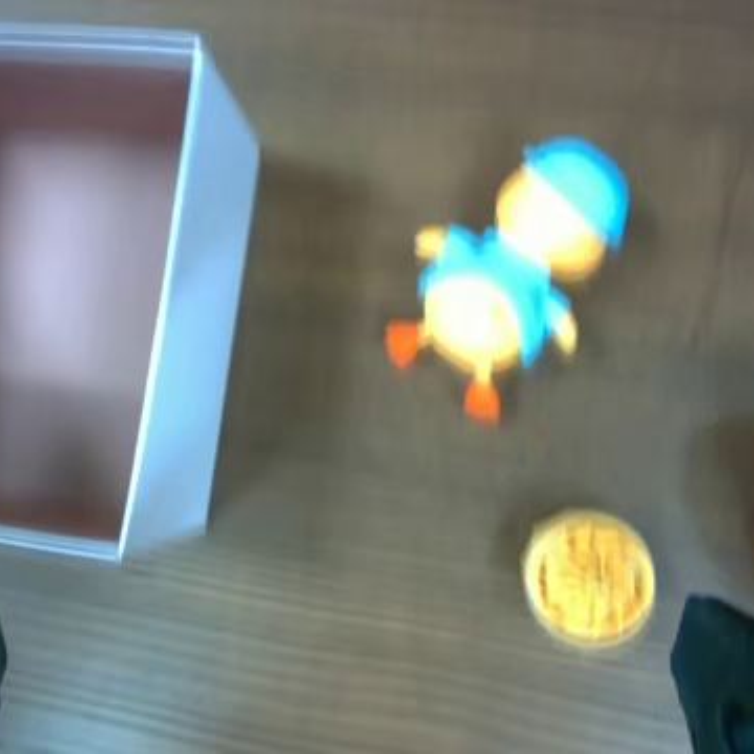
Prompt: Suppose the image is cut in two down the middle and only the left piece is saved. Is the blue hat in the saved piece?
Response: no

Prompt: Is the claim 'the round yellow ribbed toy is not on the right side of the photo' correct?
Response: no

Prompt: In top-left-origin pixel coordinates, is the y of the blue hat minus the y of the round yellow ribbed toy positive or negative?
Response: negative

